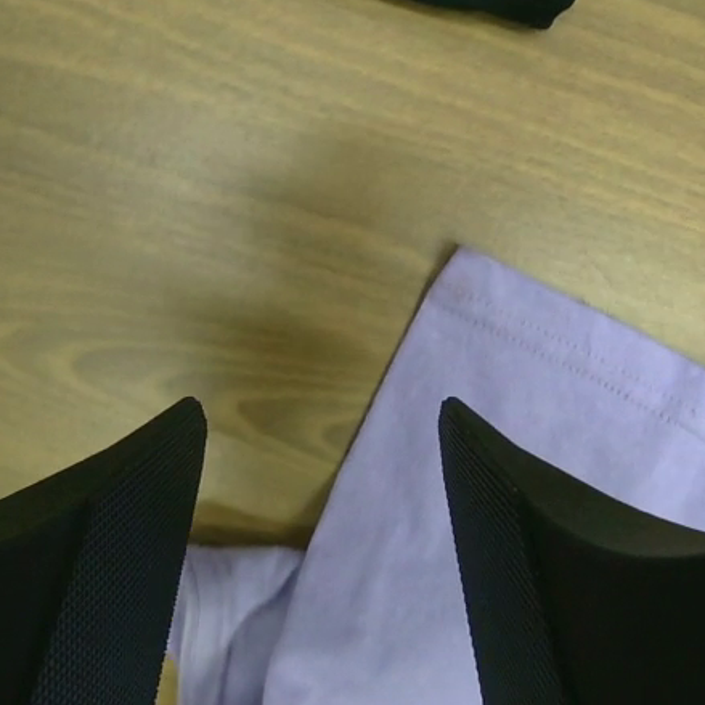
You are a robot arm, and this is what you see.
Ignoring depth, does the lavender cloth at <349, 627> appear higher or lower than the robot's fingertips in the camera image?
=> lower
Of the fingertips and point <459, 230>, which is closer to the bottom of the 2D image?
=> the fingertips
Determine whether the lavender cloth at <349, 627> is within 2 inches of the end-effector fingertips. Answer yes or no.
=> no
